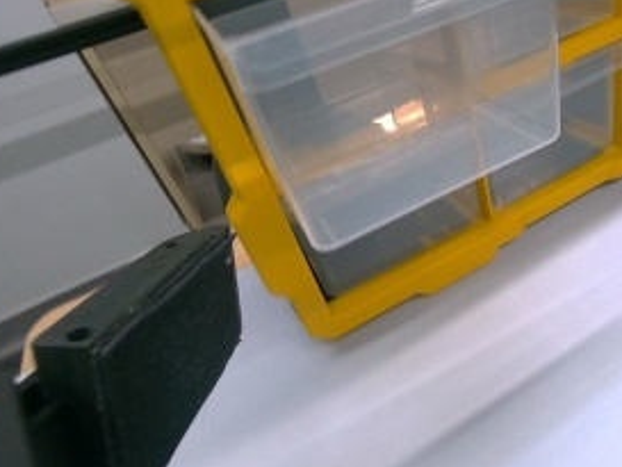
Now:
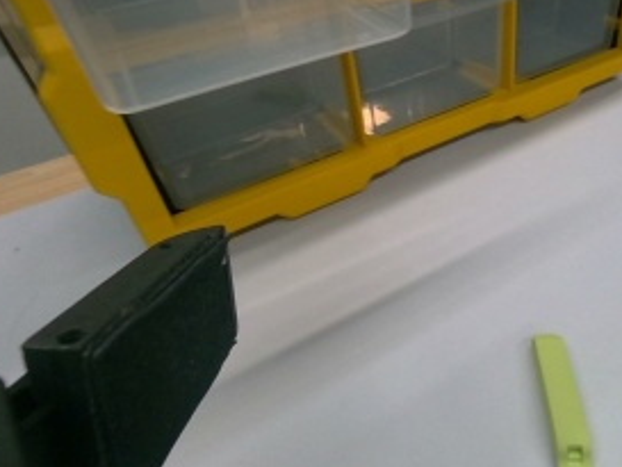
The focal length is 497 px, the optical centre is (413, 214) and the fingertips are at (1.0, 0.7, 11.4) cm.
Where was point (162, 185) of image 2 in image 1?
[318, 278]
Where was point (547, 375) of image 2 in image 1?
out of view
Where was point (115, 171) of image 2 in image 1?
[284, 274]
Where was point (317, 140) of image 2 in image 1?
[445, 217]
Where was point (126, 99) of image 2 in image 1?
[326, 235]
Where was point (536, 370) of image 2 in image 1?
out of view
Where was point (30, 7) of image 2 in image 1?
[229, 150]
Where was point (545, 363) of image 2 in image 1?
out of view
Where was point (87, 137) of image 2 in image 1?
[265, 249]
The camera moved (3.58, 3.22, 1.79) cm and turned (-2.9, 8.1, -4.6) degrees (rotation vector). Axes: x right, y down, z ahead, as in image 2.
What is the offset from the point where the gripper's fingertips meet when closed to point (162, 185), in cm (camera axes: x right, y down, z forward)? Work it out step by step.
Match in image 1: (318, 278)
Lens distortion: small
Corrected for the turn = (318, 278) rotated by (2.9, -8.1, 4.6) degrees = (239, 244)
Parallax in x = 239 - 162 = 77 px
Pixels from centre = 239 - 413 = -174 px
Depth = (focal length · move right - pixels from centre · move ahead) / parallax = (497 · 3.58 - (-174) · 1.79) / 77 = (1779.26 - (-311.46)) / 77 = 2090.72 / 77 = 27.2 cm
Right of the camera = (x - centre x) · depth / focal length = (162 - 413) · 27.2 / 497 = -13.7 cm
Down from the camera = (y - centre y) · depth / focal length = (185 - 214) · 27.2 / 497 = -1.6 cm
From the fingertips = (right, down, depth) - fingertips = (-13.7, -1.6, 27.2) - (1.0, 0.7, 11.4) = (-14.7, -2.3, 15.8) cm
Between the fingers? no
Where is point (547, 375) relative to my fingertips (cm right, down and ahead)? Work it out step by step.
Match in image 1: out of view, so can't triangulate
Estimated depth ≈ 21.0 cm
Right of the camera = (x - centre x) · depth / focal length = (547 - 413) · 21.0 / 497 = 5.7 cm
Down from the camera = (y - centre y) · depth / focal length = (375 - 214) · 21.0 / 497 = 6.8 cm
From the fingertips = (right, down, depth) - fingertips = (5.7, 6.8, 21.0) - (1.0, 0.7, 11.4) = (4.7, 6.1, 9.6) cm
Between the fingers? no
